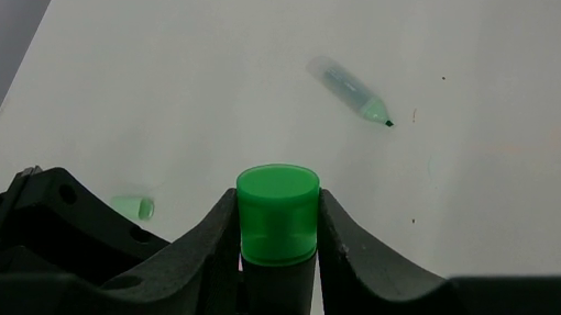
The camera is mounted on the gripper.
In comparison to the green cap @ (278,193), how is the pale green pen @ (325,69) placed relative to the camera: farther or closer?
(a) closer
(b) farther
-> b
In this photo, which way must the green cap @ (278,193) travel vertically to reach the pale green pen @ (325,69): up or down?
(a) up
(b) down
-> a
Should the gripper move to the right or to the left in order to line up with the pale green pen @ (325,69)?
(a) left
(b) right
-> b
